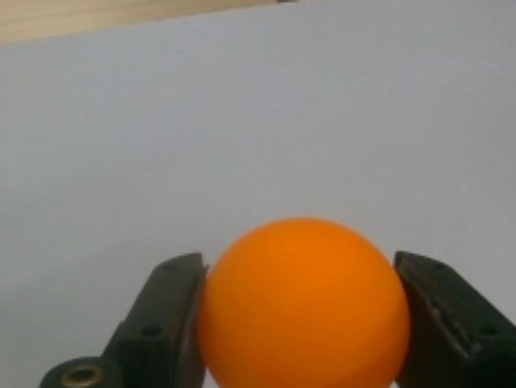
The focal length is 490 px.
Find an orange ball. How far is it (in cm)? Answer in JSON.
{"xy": [306, 310], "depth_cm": 6.9}
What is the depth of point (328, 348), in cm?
7.0
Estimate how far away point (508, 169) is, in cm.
32.0
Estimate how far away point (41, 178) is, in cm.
23.7
